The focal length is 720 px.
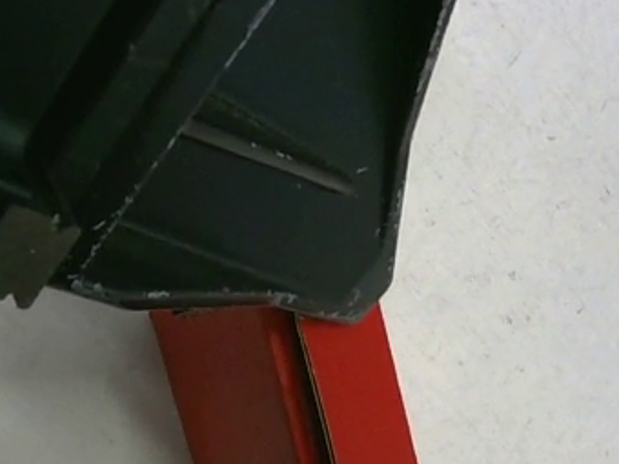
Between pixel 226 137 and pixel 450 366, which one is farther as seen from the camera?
pixel 450 366

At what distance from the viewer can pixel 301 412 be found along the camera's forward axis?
137 mm

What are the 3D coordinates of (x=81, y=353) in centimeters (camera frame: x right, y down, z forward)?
(-6.2, 3.3, 19.0)

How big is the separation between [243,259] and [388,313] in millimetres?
146

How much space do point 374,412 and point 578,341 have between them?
0.179 meters

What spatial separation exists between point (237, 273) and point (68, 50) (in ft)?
0.169

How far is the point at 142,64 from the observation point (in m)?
0.066

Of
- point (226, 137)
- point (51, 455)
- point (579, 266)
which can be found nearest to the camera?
point (226, 137)

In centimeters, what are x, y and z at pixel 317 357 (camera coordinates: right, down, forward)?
(0.1, 2.3, 13.2)

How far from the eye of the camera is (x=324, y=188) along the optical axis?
0.356ft

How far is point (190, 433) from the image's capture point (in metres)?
0.194

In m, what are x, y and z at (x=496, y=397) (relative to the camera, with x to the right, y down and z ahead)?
(0.068, 0.060, 0.261)

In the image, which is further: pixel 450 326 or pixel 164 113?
pixel 450 326

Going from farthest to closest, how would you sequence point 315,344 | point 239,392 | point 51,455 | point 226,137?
point 51,455 > point 239,392 > point 315,344 > point 226,137

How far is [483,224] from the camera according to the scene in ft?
0.902

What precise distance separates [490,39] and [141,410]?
0.662 feet

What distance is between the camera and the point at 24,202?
66 mm

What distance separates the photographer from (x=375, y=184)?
0.116 meters

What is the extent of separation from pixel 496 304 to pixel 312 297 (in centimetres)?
16.5

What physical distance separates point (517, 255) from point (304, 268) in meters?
0.183

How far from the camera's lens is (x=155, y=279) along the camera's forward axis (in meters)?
0.094

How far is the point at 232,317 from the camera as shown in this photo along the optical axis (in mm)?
148

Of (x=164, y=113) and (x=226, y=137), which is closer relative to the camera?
(x=164, y=113)
